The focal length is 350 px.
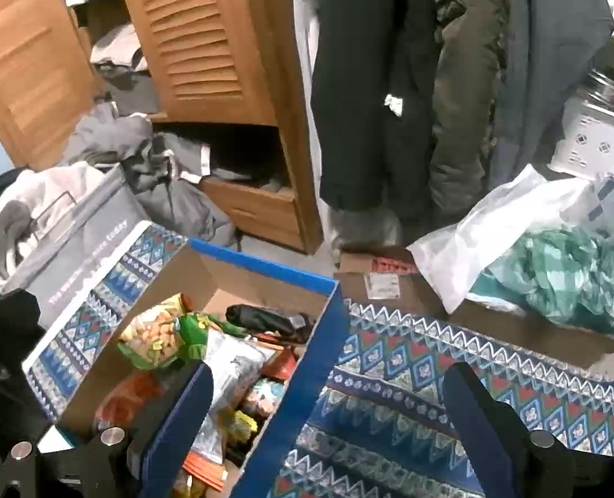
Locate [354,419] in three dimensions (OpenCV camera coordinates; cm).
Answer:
(5.0, 18.2, 34.1)

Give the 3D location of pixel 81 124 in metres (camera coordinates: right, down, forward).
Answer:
(-0.642, -0.363, 0.799)

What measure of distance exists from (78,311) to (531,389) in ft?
2.384

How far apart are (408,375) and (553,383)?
0.181 metres

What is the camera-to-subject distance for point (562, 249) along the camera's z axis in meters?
0.400

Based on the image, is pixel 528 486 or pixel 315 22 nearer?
pixel 528 486

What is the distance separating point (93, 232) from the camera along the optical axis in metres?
0.594

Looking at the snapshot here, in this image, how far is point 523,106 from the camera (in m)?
0.382

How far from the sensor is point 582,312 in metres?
0.385

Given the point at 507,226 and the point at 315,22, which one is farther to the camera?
the point at 315,22

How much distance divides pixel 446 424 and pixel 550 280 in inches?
8.97

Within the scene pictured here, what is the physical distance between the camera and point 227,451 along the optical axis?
0.275 metres

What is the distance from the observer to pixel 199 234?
0.992 m

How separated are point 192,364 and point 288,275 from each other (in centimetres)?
28.2

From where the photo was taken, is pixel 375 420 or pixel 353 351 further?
pixel 353 351

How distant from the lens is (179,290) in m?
0.454

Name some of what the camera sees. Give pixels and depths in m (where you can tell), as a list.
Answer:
- flat woven cloth (455,447)
- crumpled white plastic bag (500,227): 0.458 m
- packets (228,361): 0.290 m
- box (285,418): 0.297 m

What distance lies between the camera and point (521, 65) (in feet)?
1.150
